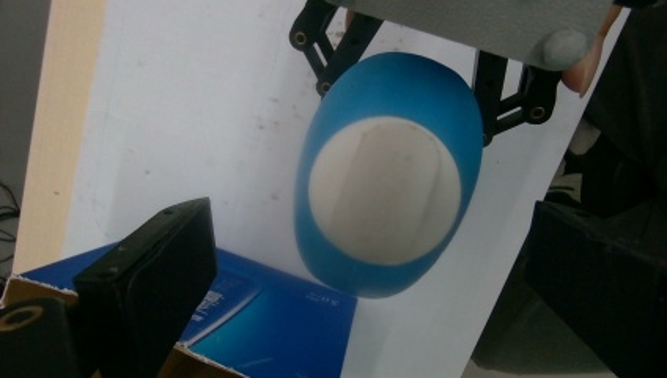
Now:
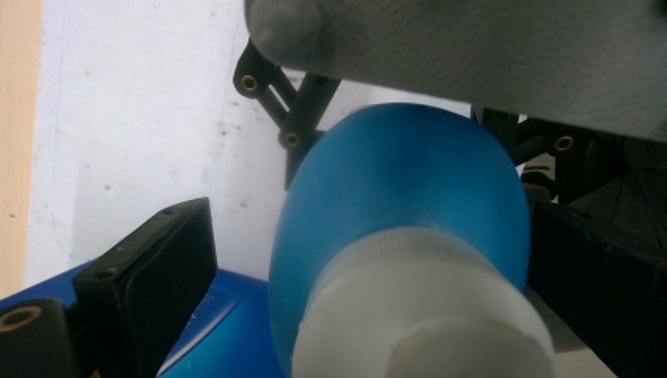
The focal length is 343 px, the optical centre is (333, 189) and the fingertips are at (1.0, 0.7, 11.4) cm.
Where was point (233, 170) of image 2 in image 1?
[267, 163]
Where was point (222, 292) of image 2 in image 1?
[249, 279]
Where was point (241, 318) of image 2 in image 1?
[266, 305]
